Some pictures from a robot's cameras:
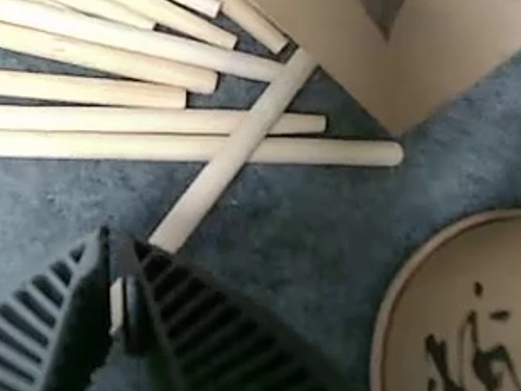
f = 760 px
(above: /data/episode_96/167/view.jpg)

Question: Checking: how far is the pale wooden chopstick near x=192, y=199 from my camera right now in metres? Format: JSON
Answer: {"answer_m": 0.15}

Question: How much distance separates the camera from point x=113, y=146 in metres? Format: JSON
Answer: {"answer_m": 0.15}

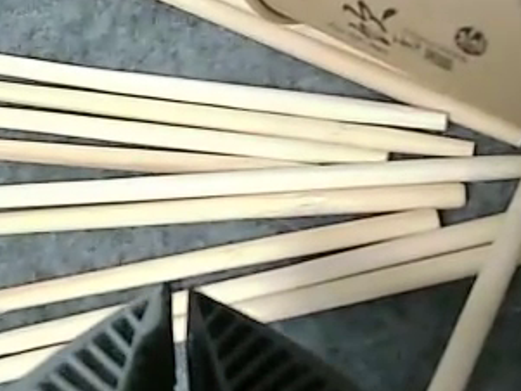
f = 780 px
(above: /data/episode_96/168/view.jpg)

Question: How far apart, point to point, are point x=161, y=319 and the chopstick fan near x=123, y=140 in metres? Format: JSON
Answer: {"answer_m": 0.08}

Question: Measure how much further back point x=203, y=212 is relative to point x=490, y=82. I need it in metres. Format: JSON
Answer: {"answer_m": 0.05}

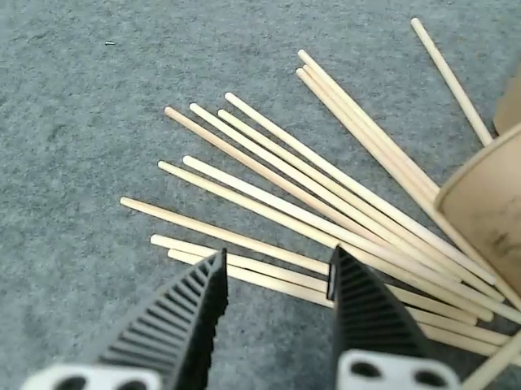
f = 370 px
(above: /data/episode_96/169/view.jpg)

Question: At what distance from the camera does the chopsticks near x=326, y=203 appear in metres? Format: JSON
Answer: {"answer_m": 0.20}

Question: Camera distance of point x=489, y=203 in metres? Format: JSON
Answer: {"answer_m": 0.15}

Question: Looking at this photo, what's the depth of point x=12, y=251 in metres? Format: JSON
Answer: {"answer_m": 0.21}

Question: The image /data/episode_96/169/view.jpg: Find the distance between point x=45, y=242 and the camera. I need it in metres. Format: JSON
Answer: {"answer_m": 0.21}

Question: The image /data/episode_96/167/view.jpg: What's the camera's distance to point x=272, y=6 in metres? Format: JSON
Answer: {"answer_m": 0.13}

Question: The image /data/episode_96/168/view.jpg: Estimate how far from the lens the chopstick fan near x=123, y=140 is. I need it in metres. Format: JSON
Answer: {"answer_m": 0.19}

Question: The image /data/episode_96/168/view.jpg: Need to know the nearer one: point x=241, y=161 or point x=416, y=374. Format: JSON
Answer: {"answer": "point x=416, y=374"}

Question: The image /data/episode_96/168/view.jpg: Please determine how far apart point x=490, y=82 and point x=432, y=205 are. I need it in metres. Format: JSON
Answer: {"answer_m": 0.04}

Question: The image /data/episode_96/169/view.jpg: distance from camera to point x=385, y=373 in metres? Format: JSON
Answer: {"answer_m": 0.07}

